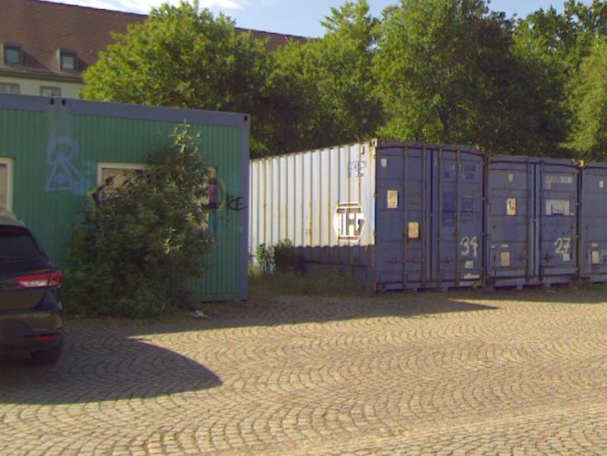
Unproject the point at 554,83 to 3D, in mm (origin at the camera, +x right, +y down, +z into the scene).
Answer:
(13636, -7520, 42467)

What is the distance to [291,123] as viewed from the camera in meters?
37.7

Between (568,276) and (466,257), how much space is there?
2.72 metres

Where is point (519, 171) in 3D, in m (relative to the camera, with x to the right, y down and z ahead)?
(4.34, -1.09, 15.87)

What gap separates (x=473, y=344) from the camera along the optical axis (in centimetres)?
917

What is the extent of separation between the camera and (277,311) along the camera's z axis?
11.8 m

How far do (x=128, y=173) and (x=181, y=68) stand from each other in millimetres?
21003

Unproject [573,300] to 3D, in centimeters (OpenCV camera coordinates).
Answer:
(457, 118, 1324)

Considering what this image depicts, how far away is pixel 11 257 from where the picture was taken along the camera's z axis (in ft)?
24.2

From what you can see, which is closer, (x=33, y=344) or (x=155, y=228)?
(x=33, y=344)

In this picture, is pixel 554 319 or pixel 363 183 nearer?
pixel 554 319

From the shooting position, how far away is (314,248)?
53.9 feet

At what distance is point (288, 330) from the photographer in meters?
10.3

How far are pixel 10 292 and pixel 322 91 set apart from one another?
3184 cm

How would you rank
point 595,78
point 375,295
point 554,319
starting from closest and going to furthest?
1. point 554,319
2. point 375,295
3. point 595,78

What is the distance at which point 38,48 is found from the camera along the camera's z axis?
6921 centimetres

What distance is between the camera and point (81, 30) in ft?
239

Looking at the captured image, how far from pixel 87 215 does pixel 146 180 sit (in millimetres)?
963

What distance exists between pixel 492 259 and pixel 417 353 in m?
7.33

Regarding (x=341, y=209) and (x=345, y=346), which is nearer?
(x=345, y=346)

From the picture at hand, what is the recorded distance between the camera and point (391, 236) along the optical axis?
1462 centimetres

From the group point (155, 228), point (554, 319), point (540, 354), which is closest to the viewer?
point (540, 354)

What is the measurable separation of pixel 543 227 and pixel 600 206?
1.80 metres
